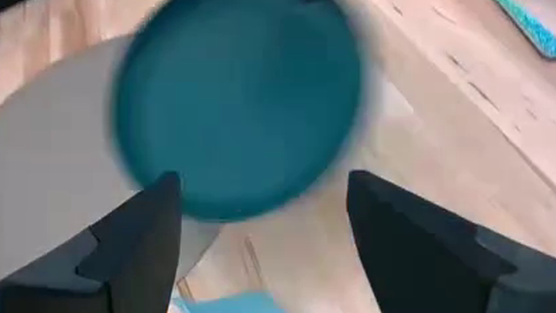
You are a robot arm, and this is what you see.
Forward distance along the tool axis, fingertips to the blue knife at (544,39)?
0.286 meters
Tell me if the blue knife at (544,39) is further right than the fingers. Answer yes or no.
Yes
